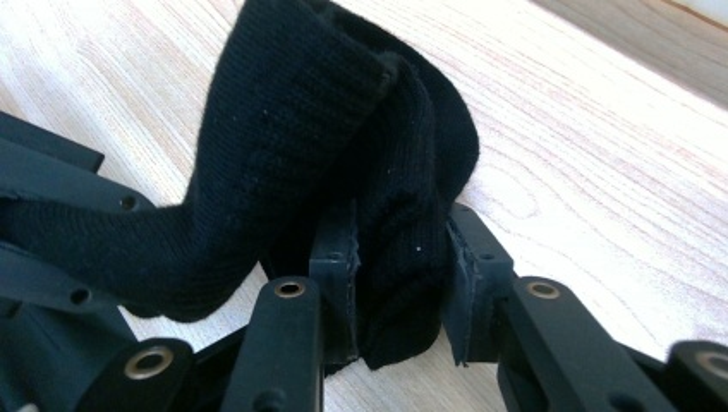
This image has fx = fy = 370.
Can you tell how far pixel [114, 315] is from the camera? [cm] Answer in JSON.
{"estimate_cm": 17}
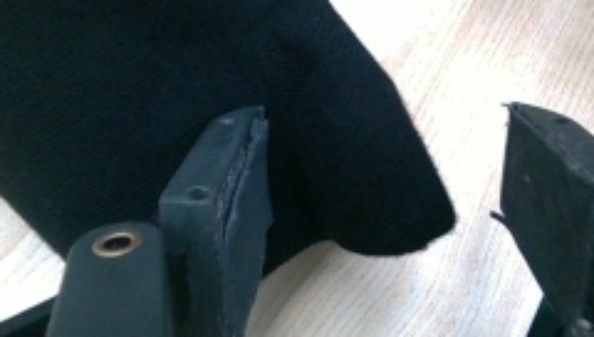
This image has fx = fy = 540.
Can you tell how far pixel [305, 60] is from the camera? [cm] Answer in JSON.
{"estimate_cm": 10}
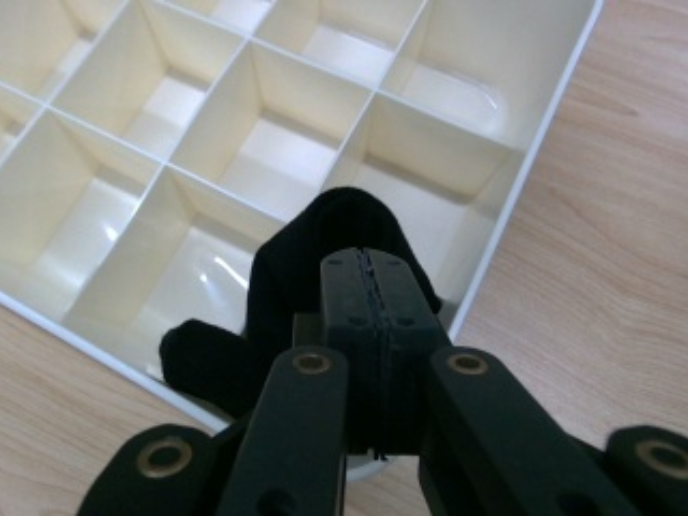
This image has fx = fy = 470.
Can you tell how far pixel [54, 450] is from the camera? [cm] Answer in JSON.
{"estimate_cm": 19}
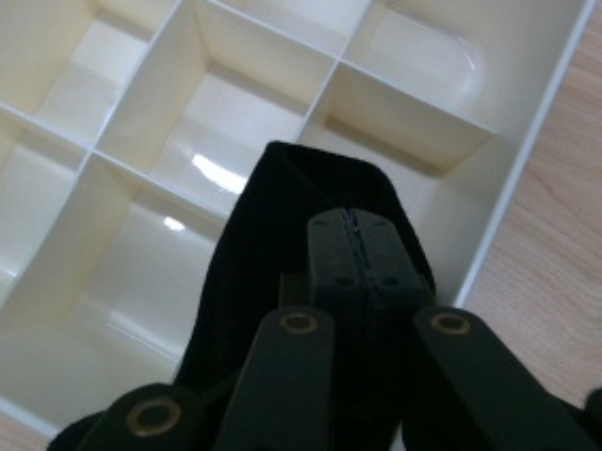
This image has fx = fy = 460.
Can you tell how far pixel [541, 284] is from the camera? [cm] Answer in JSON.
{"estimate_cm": 19}
